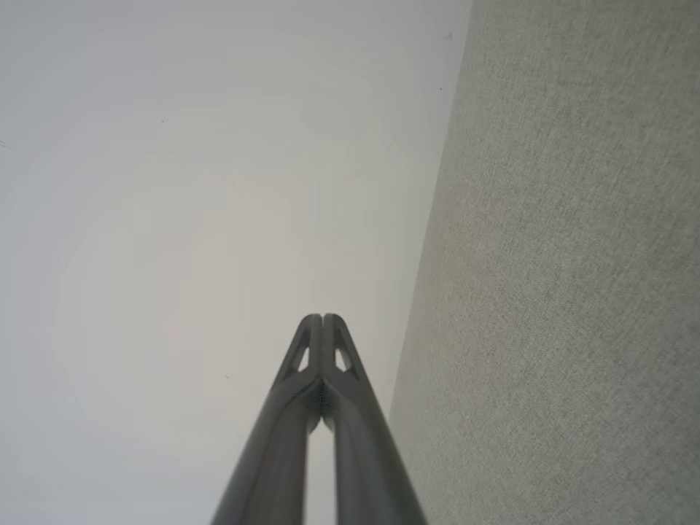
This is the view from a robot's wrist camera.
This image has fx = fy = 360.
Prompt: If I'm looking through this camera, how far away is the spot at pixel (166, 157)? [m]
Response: 0.525 m

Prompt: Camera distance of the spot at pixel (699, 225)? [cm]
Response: 12.6 cm

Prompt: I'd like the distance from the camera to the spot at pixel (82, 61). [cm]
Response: 45.4 cm

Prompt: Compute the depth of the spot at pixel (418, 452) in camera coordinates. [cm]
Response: 39.5 cm

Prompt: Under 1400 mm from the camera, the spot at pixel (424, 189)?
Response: Yes

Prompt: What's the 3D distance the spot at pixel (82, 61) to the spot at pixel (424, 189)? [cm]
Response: 52.9 cm

